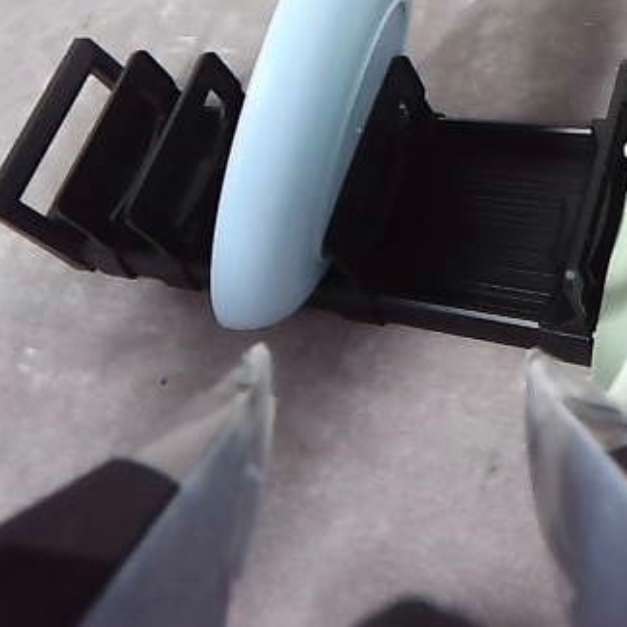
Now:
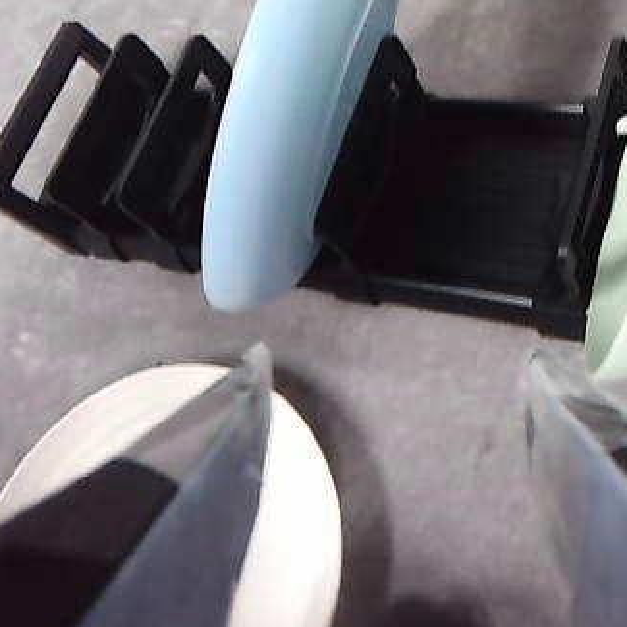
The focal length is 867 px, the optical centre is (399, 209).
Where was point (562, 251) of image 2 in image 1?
[569, 274]
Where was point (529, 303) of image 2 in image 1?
[535, 326]
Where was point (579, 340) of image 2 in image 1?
[586, 363]
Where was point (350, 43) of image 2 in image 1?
[362, 63]
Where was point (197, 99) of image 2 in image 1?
[208, 116]
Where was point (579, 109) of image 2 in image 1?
[587, 131]
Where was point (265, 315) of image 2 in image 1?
[271, 333]
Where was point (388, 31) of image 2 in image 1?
[399, 52]
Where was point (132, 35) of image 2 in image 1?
[143, 52]
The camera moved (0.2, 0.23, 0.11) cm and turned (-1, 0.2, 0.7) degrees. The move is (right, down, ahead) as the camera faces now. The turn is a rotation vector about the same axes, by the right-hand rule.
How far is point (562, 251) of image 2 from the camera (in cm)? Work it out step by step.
Match in image 1: (569, 274)
Lens distortion: small
Without the rotation = (569, 274) rotated by (1, -0.2, -0.7) degrees = (566, 257)
Disparity in y = 257 - 251 = 6 px, too small to triangulate
Estimated depth ≈ 32.8 cm
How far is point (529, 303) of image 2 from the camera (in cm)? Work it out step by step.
Match in image 1: (535, 326)
Lens distortion: small
Without the rotation = (535, 326) rotated by (1, -0.2, -0.7) degrees = (533, 309)
Disparity in y = 309 - 303 = 6 px, too small to triangulate
Estimated depth ≈ 38.1 cm
